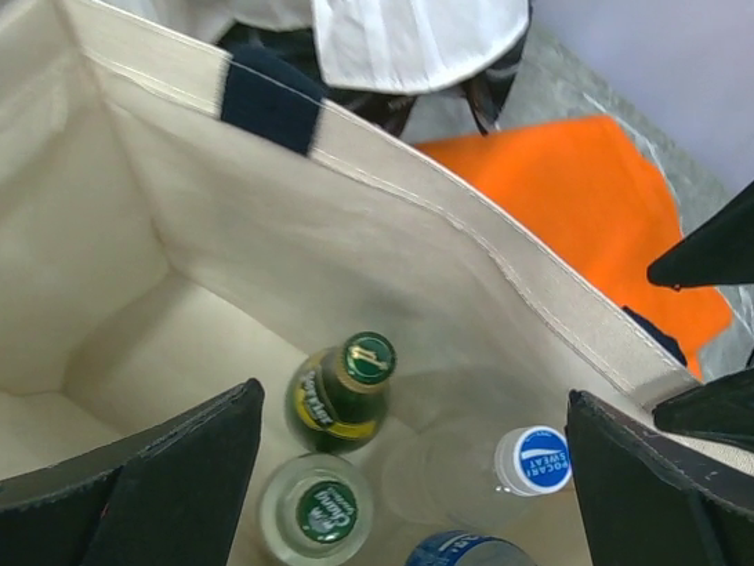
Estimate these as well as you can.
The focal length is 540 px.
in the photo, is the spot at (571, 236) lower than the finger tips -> No
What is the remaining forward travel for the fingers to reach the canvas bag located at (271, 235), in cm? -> 15 cm
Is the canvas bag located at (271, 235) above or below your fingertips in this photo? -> Above
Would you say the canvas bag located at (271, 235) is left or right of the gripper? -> Left
